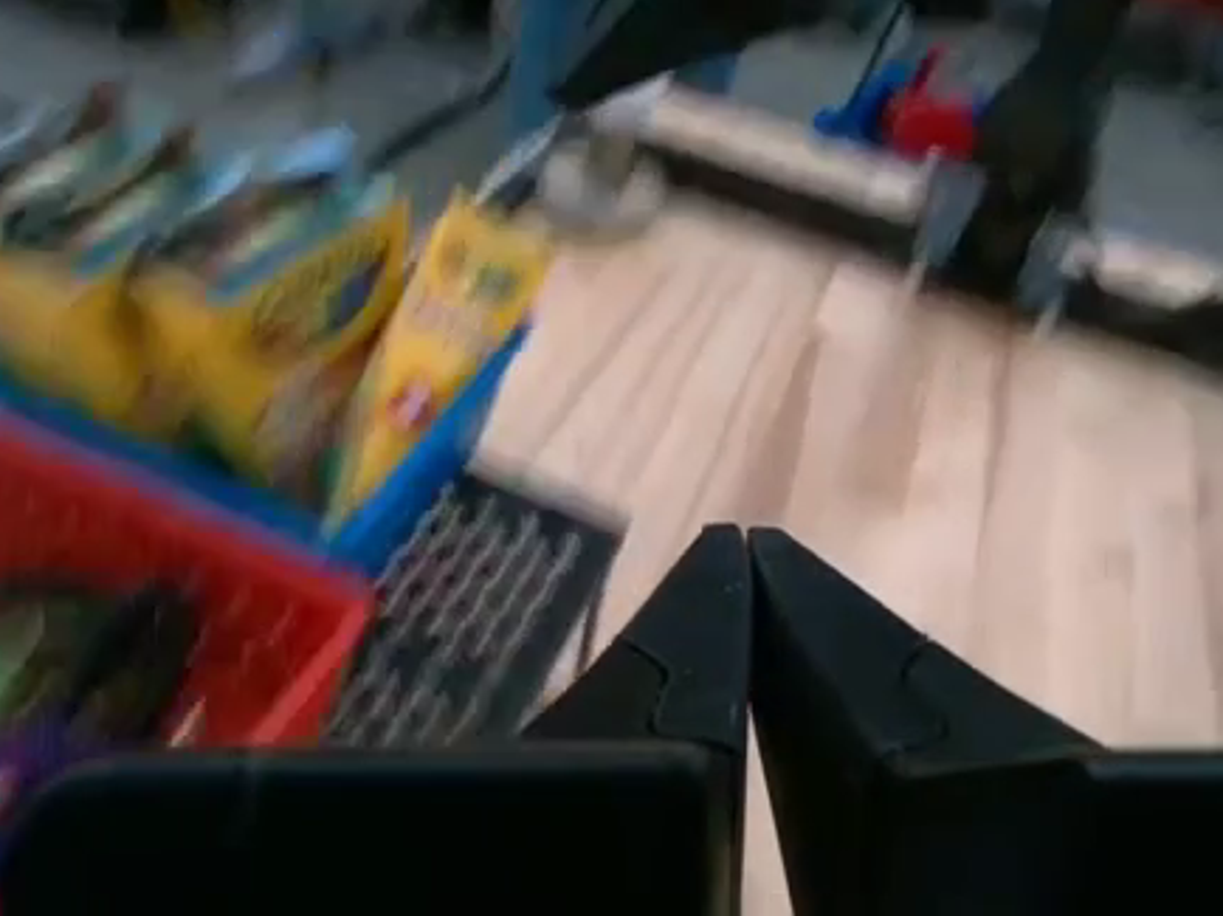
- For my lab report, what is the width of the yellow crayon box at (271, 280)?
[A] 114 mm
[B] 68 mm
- [B] 68 mm
